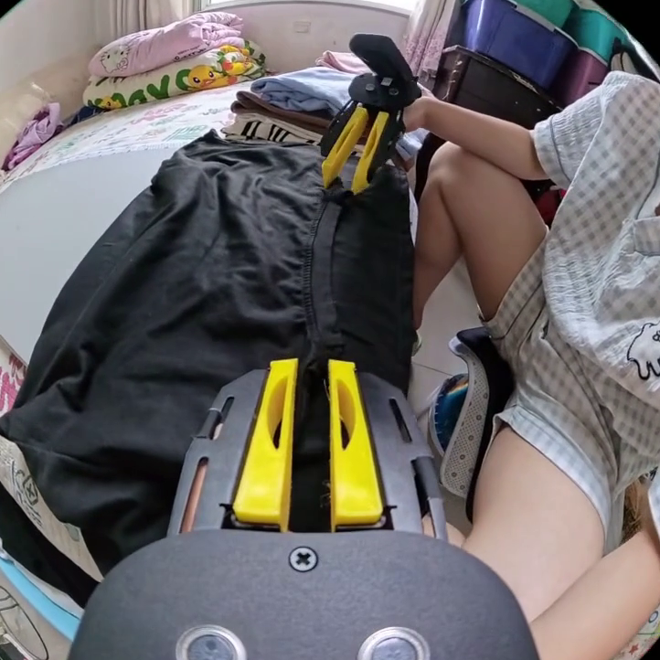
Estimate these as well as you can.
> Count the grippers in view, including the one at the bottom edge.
Two grippers
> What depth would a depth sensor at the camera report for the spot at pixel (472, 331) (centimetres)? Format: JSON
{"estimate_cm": 55.8}
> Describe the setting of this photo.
It is an indoor room, with folded bedding by a window and storage boxes stacked in a corner.
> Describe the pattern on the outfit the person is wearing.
The outfit has a pale grey and white checked pattern.
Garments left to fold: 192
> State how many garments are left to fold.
192 garments
